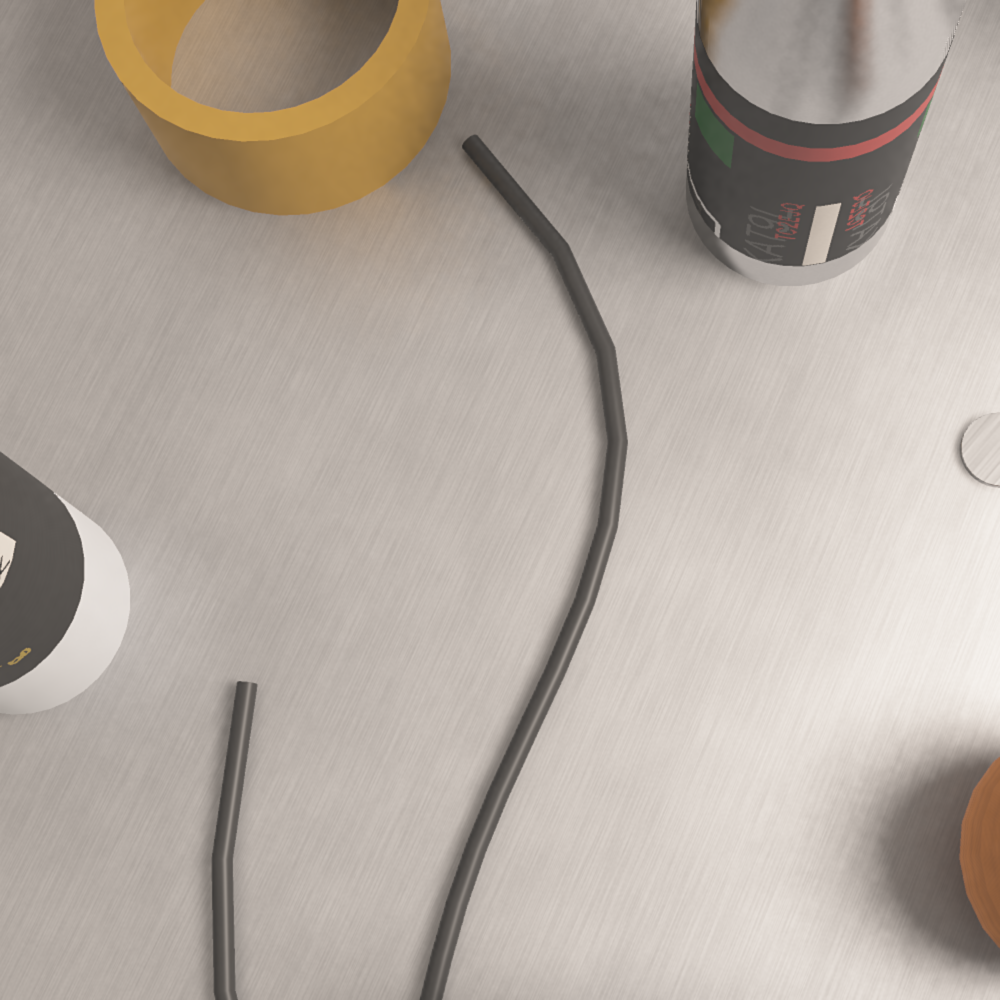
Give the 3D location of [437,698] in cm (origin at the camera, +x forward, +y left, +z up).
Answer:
(45.6, 1.7, -5.3)

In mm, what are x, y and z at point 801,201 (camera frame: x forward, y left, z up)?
(421, -75, 74)

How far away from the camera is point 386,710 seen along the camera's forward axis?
0.456 meters

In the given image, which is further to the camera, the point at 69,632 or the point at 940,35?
the point at 69,632

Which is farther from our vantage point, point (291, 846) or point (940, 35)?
point (291, 846)

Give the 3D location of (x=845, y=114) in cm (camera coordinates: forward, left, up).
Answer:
(37.6, -7.6, 8.5)

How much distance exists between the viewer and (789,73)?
364 mm

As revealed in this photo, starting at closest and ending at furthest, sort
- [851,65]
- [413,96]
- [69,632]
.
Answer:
[851,65] → [69,632] → [413,96]

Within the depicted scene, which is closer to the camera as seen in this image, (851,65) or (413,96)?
(851,65)

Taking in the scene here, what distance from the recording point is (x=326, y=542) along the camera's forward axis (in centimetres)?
46.9

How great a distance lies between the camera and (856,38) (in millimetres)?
355

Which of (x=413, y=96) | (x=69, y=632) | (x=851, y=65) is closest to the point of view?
(x=851, y=65)

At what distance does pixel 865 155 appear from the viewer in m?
0.400

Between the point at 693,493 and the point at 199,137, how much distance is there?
163 millimetres

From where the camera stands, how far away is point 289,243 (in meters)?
0.492

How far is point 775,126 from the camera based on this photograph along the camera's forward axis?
38.7cm

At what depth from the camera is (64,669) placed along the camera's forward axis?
44.1 cm

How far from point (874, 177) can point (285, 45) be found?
0.621 ft

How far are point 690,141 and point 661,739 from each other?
6.19 inches

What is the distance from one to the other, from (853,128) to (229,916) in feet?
0.820

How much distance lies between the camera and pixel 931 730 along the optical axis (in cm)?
44.3

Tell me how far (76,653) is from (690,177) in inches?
8.13

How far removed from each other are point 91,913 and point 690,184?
0.253 m
